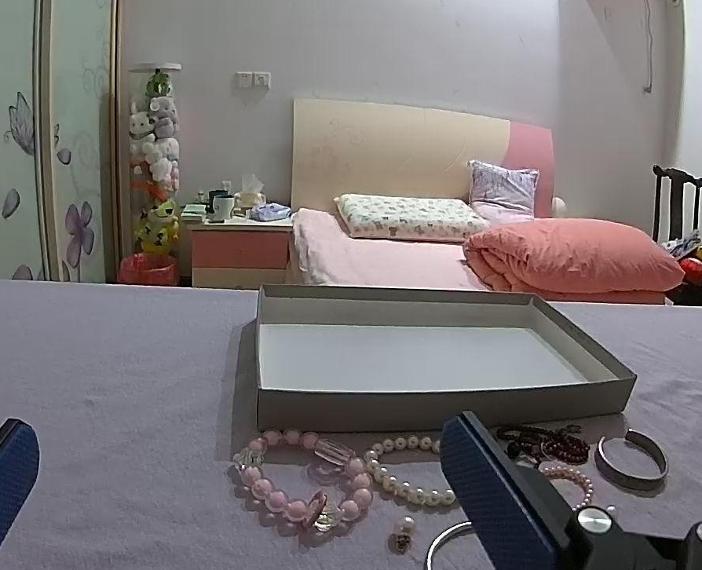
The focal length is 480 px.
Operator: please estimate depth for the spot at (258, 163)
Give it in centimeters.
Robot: 229.6 cm
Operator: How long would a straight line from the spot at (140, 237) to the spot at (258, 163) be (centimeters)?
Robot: 67.8 cm
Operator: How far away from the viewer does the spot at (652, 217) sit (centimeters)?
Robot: 285.4 cm
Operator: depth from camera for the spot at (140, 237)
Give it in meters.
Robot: 2.109 m
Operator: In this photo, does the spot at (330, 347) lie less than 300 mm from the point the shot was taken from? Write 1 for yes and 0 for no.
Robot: 0
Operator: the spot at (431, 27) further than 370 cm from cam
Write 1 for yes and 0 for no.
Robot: 0
